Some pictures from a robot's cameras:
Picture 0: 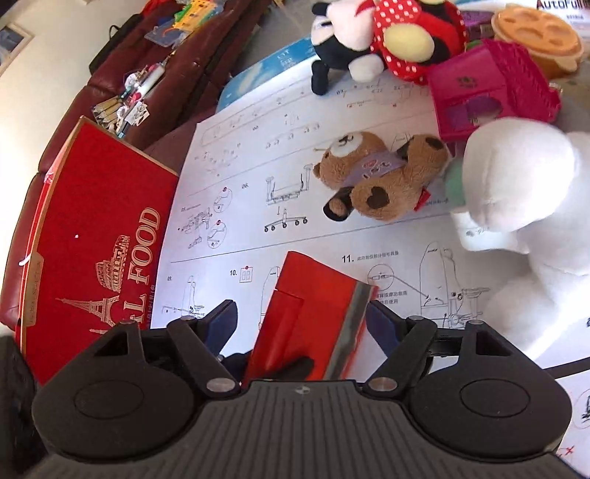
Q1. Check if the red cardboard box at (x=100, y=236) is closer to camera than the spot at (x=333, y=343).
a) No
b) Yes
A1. a)

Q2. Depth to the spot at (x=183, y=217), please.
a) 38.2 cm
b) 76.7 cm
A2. a)

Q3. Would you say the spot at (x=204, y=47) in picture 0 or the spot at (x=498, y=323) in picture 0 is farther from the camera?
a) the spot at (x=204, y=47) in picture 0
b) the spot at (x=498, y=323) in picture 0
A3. a)

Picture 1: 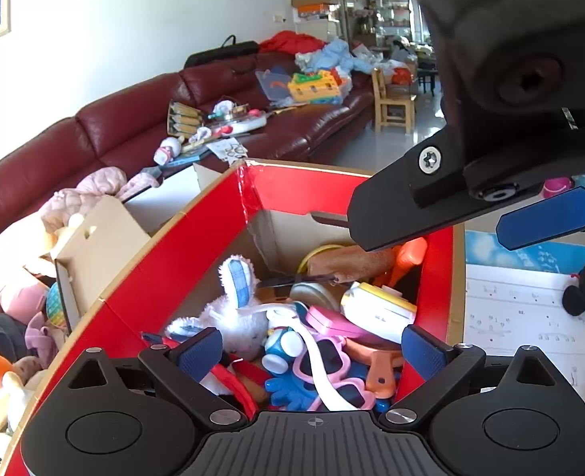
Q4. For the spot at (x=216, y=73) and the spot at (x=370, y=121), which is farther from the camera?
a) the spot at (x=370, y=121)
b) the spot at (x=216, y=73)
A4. a)

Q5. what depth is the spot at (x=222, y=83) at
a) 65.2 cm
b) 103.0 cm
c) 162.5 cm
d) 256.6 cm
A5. c)

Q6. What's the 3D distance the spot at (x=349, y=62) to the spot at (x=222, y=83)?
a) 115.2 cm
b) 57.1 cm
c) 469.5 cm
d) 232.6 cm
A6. a)

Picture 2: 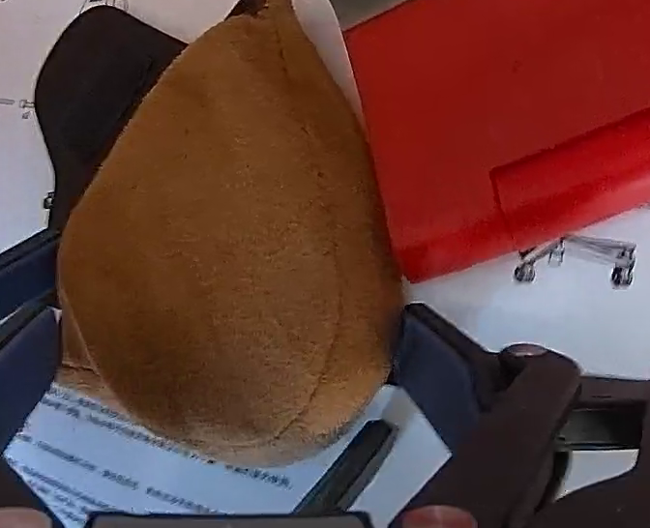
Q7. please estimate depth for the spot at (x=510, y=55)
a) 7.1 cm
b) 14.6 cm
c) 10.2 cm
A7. b)

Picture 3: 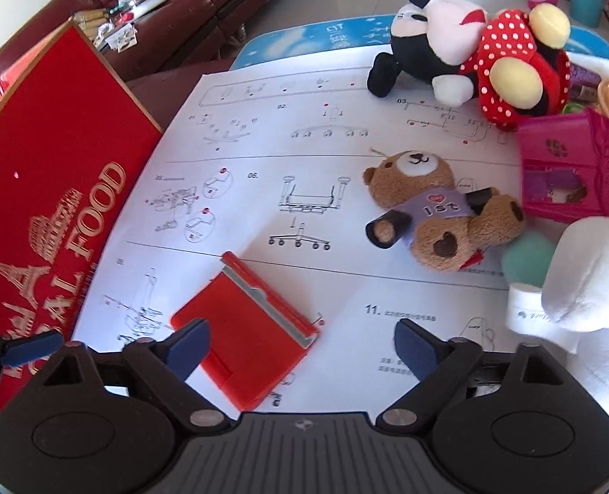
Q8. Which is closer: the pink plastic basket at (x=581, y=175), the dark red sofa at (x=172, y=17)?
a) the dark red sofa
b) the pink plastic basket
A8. b)

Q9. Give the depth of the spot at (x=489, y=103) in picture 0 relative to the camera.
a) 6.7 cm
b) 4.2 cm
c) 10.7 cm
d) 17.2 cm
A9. d)

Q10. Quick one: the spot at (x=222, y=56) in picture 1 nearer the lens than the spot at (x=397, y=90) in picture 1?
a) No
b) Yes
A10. b)

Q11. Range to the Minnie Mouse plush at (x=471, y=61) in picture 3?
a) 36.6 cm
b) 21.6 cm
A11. b)

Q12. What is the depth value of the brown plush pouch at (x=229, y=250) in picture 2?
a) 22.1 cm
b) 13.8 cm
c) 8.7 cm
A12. b)

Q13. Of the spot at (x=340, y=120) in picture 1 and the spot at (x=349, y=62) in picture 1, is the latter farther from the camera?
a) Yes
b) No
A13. a)

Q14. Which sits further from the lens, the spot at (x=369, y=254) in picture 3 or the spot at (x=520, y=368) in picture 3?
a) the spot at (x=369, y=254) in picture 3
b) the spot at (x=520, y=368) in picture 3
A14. a)

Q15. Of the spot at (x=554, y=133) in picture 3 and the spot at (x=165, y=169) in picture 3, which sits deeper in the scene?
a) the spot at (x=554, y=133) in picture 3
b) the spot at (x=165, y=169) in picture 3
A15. b)

